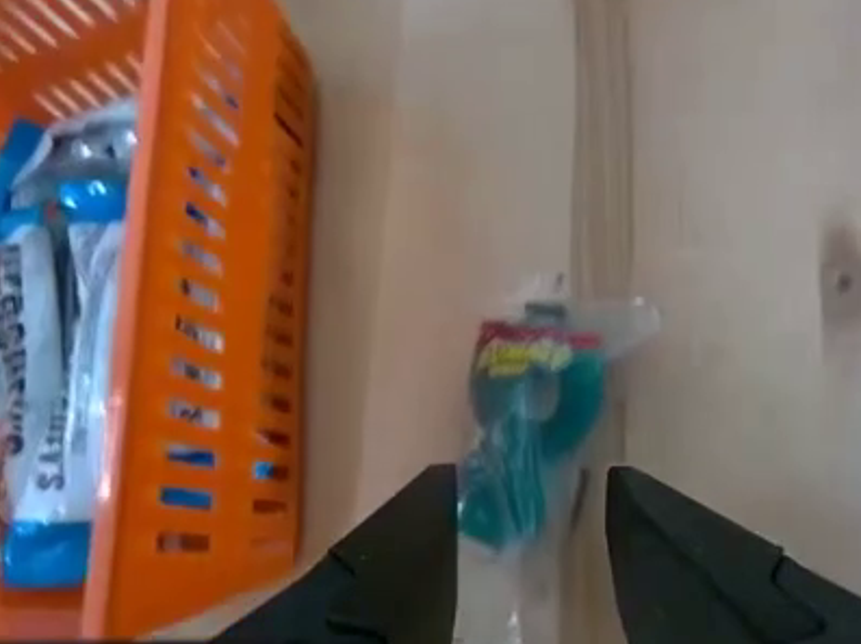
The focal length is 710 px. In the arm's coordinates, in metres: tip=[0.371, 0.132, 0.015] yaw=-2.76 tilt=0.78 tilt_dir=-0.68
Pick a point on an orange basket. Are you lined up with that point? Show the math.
Orange basket: at (222, 302)
Where the gripper would land if it went straight down: (568, 506)
Gap right in the image ≈ -0.053 m
Gap up in the image ≈ 0.036 m
Image right, in the arm's axes = (cos(yaw), sin(yaw)) = (cos(-2.76), sin(-2.76)) = (-0.928, -0.372)
Image up, in the arm's axes = (-sin(yaw), cos(yaw)) = (0.372, -0.928)
Move = gap right * image right + gap up * image up = -0.053 * (-0.928, -0.372) + 0.036 * (0.372, -0.928) = (0.063, -0.014) m
Goal = tip + move = (0.371, 0.132) + (0.063, -0.014) = (0.434, 0.118) m
Distance to move = sqrt(0.063^2 + (-0.014)^2) = 0.065 m
Lined up (within 0.02 m)? 0.065 >= 0.02, so no
